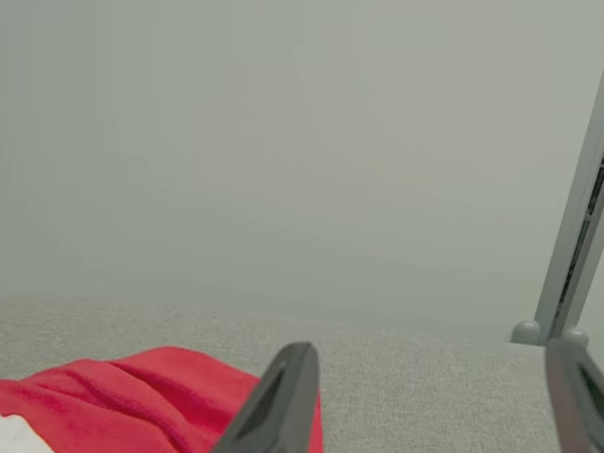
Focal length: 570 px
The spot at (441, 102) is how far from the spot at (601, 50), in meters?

0.197 meters.

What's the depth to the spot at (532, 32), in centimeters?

65.5 centimeters.

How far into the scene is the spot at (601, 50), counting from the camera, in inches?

25.4 inches.

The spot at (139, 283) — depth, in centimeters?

83.1 centimeters.

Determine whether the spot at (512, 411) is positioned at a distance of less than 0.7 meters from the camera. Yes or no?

Yes.

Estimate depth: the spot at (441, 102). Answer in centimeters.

69.4 centimeters.

